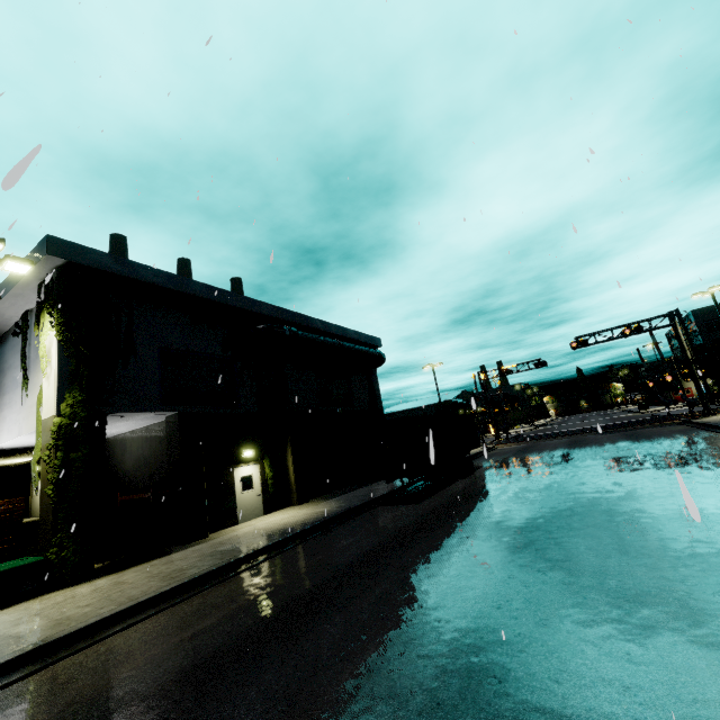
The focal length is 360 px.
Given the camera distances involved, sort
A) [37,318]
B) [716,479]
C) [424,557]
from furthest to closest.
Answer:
[37,318], [716,479], [424,557]

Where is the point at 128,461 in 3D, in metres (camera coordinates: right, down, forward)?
(-10.89, 4.79, 16.95)

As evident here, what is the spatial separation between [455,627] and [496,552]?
3.13 meters

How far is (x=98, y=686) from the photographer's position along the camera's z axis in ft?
17.5

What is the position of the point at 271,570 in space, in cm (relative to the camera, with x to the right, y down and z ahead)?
(-231, 551, 941)

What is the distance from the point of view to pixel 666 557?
634cm

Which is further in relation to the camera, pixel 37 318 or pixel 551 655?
pixel 37 318

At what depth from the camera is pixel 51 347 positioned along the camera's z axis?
11.7m

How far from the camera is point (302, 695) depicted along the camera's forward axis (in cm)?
437

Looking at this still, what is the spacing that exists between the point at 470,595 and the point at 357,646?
2162 millimetres

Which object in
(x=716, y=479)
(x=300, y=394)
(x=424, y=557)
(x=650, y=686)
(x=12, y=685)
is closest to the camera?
(x=650, y=686)

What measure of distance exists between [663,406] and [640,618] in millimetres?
72896

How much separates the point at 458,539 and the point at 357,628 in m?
4.47

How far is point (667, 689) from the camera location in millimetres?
3545

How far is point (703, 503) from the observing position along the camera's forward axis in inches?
349

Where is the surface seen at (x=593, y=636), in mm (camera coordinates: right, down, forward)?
(2946, 3485, 4543)

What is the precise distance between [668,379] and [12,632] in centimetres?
3866

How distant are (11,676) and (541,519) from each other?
451 inches

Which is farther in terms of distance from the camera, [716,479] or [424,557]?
[716,479]

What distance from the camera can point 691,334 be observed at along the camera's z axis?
6594 centimetres

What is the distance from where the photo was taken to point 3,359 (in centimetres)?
1575

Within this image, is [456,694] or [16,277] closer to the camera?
[456,694]

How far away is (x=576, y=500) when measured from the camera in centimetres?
1123
